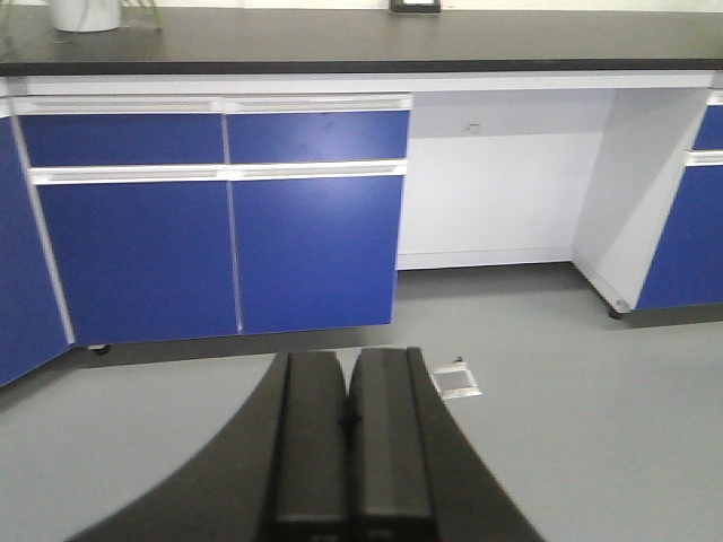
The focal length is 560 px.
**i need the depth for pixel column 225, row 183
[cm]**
About 121.4 cm

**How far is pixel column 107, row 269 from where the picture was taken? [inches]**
About 50.2 in

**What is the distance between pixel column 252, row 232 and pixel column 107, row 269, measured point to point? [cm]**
About 33.6 cm

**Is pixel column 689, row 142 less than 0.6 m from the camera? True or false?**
False

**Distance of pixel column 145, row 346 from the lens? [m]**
About 1.506 m

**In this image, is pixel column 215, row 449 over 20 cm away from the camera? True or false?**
False

